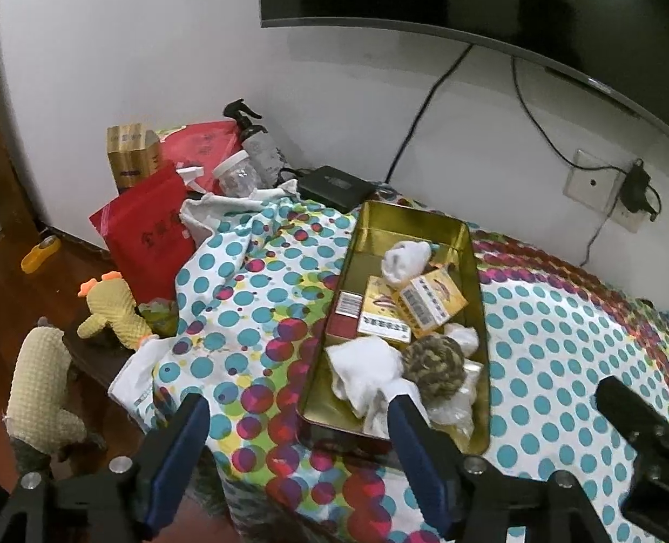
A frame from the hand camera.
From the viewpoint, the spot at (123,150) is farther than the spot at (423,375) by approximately 201 mm.
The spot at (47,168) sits 1075 mm from the camera.
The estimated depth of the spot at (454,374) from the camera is 235 mm.
